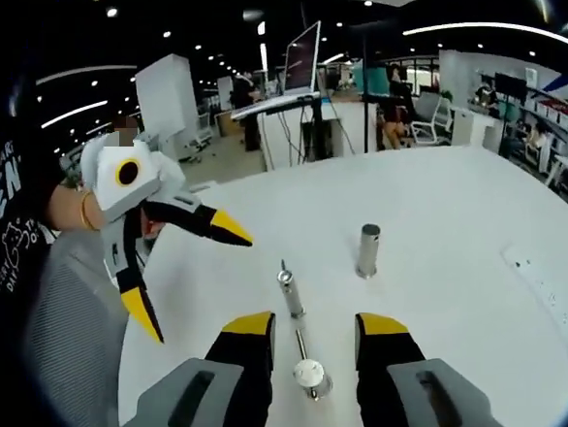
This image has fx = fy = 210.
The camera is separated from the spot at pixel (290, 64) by 67.8 cm.
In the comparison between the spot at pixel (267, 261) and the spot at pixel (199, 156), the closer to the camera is the spot at pixel (267, 261).
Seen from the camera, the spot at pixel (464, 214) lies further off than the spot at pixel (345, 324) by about 8.3 cm.
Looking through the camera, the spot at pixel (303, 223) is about 32.6 cm away.
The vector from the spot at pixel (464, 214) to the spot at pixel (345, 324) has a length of 29.4 cm.
